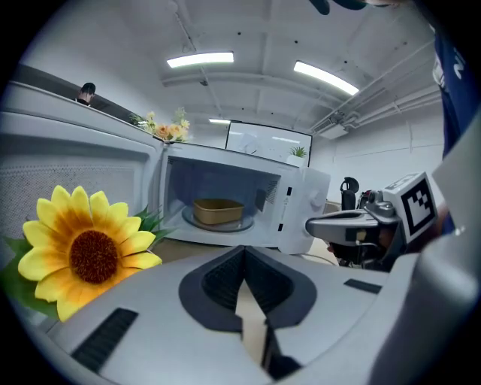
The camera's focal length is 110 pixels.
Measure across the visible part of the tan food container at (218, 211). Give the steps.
Actual size: about 15.8 cm
Opposite edges: (193, 212), (242, 212)
Apparent size = 242 - 193 = 49 px
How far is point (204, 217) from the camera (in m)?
0.31
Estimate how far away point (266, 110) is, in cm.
344.2
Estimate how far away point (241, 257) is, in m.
0.10
